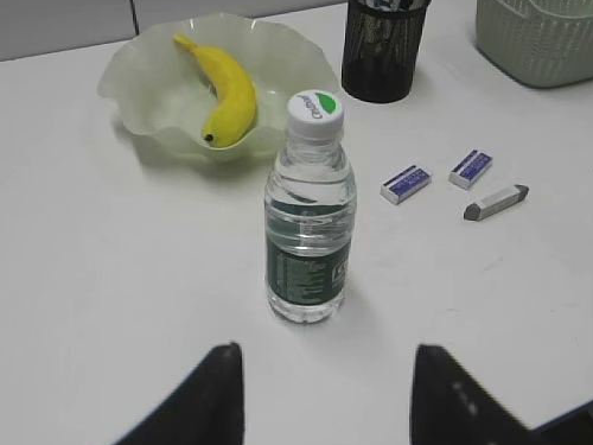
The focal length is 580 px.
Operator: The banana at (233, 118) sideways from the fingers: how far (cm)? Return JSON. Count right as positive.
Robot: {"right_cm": -7.6}
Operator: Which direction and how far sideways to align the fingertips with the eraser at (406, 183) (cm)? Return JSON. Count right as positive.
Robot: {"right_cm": 7.6}
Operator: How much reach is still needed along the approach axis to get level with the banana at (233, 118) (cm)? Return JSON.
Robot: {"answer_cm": 41.1}
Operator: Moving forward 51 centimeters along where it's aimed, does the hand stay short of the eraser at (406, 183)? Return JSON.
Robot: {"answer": false}
